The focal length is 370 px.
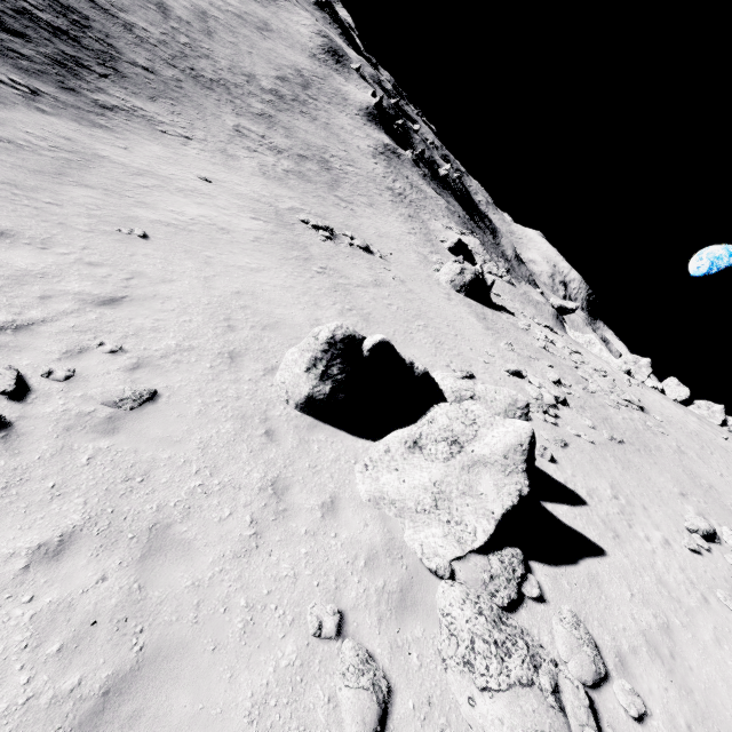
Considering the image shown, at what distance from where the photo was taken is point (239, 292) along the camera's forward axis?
12.9 metres

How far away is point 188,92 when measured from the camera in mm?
33969

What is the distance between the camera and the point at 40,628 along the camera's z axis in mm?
4281

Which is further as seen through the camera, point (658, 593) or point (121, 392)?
point (658, 593)

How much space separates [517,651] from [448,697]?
135cm

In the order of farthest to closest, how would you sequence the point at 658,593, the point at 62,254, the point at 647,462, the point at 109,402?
the point at 647,462 > the point at 62,254 > the point at 658,593 > the point at 109,402

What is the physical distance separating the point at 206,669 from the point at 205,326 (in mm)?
7986

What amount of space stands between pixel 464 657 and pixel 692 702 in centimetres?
487

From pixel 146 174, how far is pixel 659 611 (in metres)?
24.8

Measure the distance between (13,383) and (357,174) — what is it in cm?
5638

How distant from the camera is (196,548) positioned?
5.67 metres

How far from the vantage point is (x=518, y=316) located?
35.4m

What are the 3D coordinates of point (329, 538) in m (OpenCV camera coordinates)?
(-0.66, 3.16, 6.71)

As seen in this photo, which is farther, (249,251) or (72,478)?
(249,251)

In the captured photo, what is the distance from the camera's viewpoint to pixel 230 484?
6.78 m

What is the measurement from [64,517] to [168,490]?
1.37 metres

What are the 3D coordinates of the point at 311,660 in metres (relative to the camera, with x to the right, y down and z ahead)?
(-0.76, 4.11, 5.11)

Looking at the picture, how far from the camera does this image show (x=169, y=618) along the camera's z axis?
4.86m

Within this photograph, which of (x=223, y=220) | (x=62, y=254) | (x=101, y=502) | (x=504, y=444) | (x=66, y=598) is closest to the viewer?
(x=66, y=598)

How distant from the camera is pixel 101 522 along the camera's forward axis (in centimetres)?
540

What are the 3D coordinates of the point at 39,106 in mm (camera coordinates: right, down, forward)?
(-14833, -11767, 16625)

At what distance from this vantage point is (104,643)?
4.41 m

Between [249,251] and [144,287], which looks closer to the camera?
[144,287]
